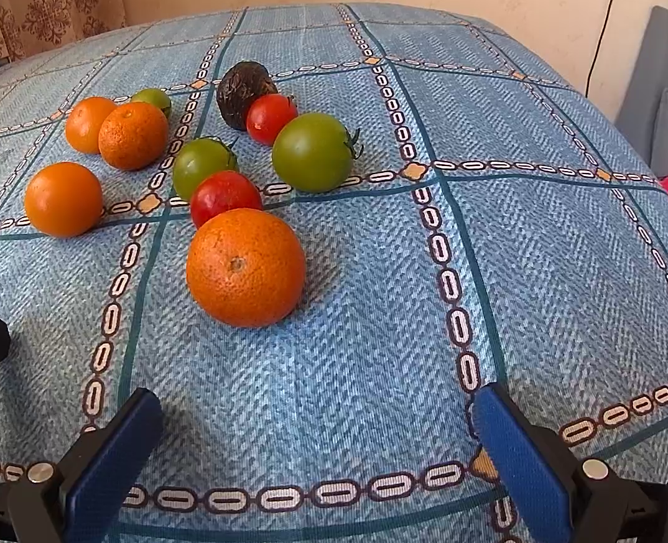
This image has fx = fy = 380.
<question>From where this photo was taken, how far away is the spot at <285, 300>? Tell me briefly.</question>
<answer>Close to 0.116 metres.</answer>
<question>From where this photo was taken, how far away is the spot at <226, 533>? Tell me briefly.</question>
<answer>Close to 0.086 metres.</answer>
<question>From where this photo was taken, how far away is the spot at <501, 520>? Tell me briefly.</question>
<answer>Close to 0.084 metres.</answer>
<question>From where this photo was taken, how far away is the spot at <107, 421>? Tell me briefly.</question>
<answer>Close to 0.102 metres.</answer>
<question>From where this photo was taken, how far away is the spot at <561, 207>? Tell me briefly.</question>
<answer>Close to 0.160 metres.</answer>
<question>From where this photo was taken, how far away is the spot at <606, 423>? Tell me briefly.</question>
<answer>Close to 0.097 metres.</answer>
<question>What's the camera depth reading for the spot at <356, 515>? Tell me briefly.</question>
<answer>Roughly 0.090 metres.</answer>
